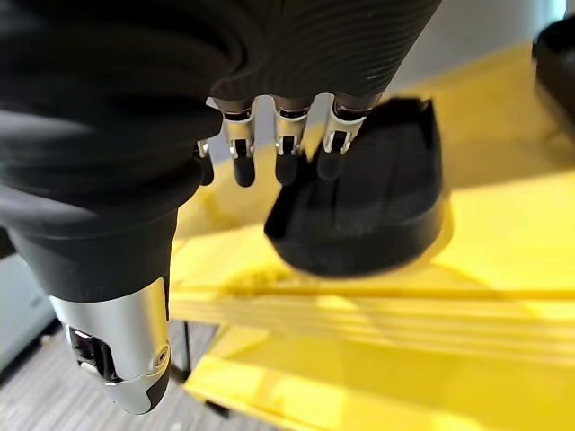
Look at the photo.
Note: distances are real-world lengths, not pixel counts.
| point (552, 299)–point (89, 118) distance | 21.8 cm |
| straight-line distance point (267, 387) to point (314, 37) | 63.4 cm |
| Euclidean distance point (399, 290) to point (105, 375) | 18.3 cm |
